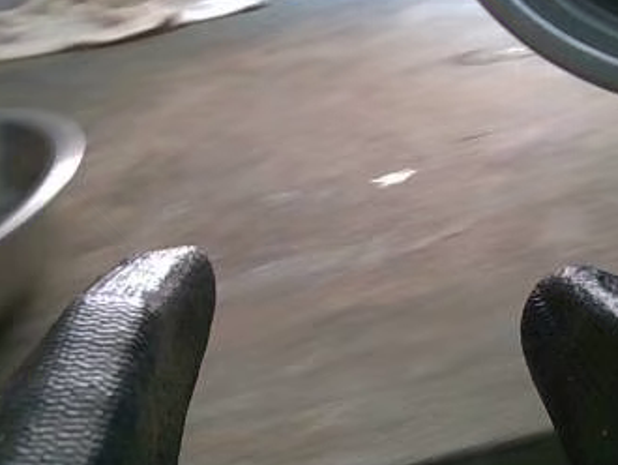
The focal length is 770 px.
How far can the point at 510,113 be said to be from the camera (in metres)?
0.27

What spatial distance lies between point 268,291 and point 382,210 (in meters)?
0.05

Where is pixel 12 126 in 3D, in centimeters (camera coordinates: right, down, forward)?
(-9.1, -3.3, 23.4)

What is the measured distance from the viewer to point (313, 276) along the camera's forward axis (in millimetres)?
192

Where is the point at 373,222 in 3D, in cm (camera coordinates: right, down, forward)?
(1.8, -0.3, 21.4)

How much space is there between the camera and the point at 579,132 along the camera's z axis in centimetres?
24.4

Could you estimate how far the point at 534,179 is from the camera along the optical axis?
21.9 cm

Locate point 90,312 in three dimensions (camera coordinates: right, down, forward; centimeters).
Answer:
(-2.2, 0.8, 7.7)

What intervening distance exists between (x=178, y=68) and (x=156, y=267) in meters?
0.35

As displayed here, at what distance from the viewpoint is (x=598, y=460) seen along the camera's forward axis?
8.2 cm

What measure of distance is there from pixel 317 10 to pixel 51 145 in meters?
0.33

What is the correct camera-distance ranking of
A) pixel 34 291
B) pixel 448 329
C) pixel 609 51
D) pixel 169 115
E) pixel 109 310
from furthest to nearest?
pixel 169 115 > pixel 34 291 > pixel 609 51 > pixel 448 329 > pixel 109 310

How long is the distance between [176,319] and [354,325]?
0.288ft

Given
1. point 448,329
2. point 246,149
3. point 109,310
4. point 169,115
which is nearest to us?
point 109,310

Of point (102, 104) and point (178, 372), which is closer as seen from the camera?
point (178, 372)

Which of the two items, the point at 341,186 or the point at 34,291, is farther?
the point at 341,186

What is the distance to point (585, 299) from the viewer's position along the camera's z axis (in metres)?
0.09

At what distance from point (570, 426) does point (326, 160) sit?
182 millimetres

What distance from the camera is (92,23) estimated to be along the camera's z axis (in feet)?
1.89

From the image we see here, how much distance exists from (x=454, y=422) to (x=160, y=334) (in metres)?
0.07

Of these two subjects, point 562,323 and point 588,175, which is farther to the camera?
point 588,175

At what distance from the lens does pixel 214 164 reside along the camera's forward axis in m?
0.28

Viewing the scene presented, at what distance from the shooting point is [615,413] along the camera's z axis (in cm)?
7.8
